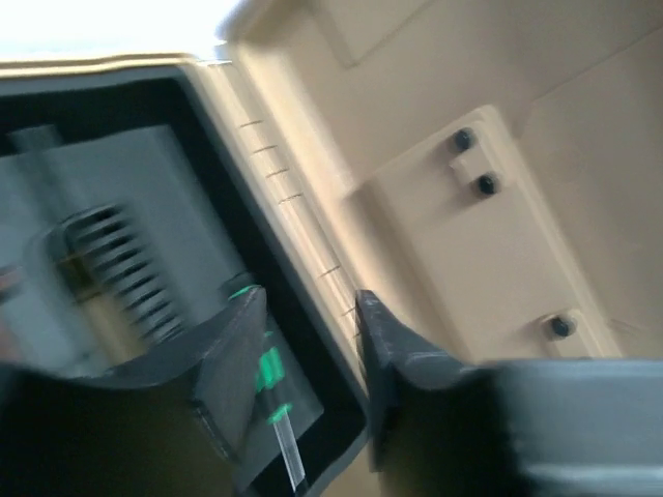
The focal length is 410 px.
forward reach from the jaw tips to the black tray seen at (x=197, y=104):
16 centimeters.
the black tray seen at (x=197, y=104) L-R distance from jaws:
Left: 8 centimeters.
